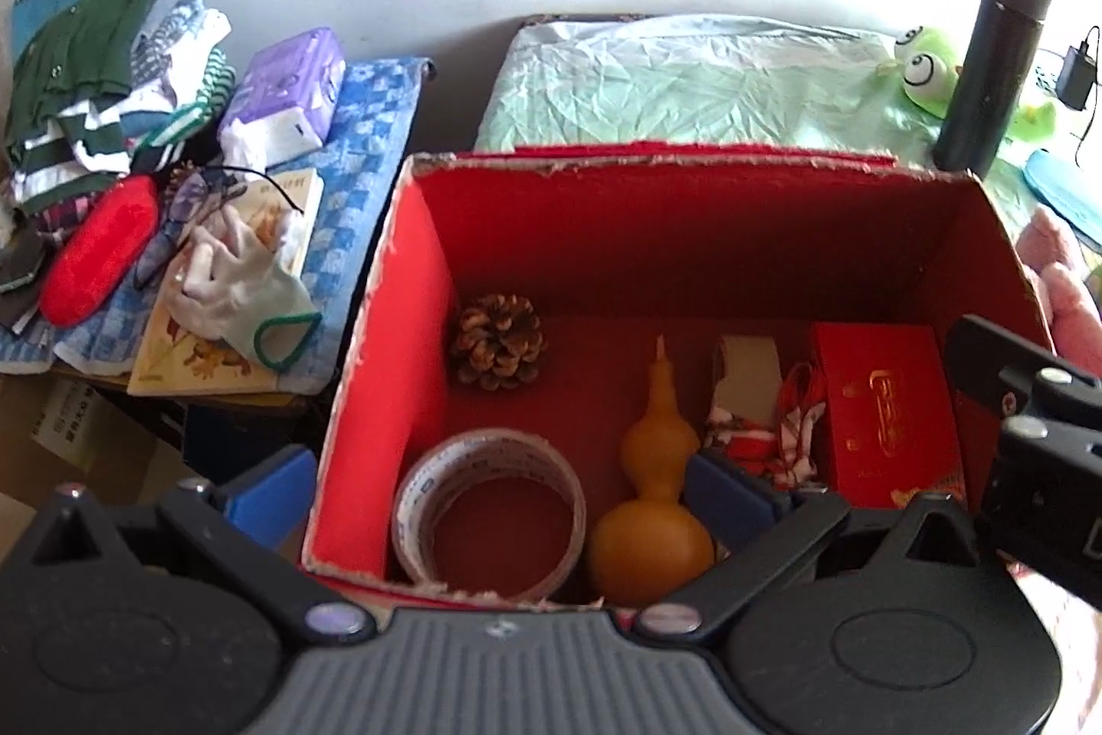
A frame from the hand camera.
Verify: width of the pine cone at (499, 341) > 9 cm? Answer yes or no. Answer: no
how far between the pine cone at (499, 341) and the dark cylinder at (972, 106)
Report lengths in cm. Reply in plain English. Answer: I'd say 42.7 cm.
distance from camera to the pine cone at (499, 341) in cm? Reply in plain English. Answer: Close to 31.1 cm.
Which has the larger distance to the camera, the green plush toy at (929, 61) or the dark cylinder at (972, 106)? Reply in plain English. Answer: The farther one is the green plush toy.
